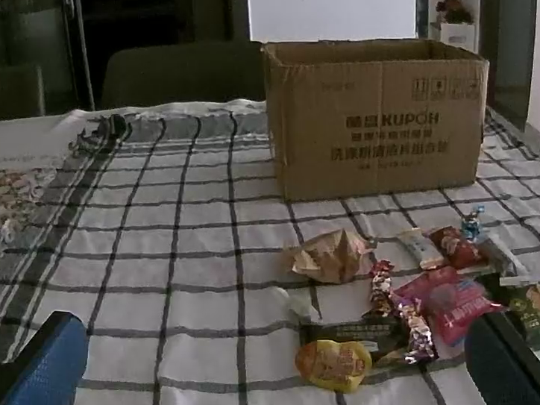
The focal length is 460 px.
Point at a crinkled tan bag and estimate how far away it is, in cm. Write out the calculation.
Location: (330, 255)
Opposite edges: (323, 233), (338, 283)
Size in pixels = √((338 − 323)² + (283 − 233)²) = 52 px
Physical size ≈ 4.3 cm
Depth = focal length × physical size / size in pixels = 460 × 4.3 / 52 = 38.0 cm
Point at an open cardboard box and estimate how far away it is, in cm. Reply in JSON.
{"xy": [374, 121], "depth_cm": 45.5}
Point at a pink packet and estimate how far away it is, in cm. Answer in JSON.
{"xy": [453, 303], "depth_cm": 29.5}
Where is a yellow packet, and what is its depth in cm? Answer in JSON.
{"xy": [333, 365], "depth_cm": 26.4}
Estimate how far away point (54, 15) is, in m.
1.618
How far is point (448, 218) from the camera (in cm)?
44.7
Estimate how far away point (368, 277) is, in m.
0.370
